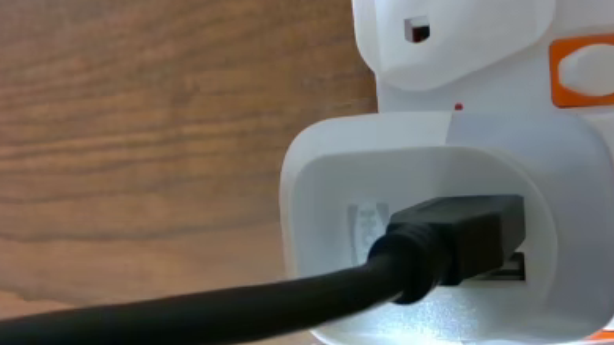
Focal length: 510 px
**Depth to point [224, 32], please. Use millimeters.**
178 mm.

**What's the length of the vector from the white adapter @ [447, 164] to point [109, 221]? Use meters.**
0.160 m.

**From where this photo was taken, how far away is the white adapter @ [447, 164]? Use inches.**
3.5 in.

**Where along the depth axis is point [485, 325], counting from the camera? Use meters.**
0.090 m.

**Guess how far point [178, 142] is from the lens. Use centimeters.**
19.1 cm.

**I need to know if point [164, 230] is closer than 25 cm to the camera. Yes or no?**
Yes.

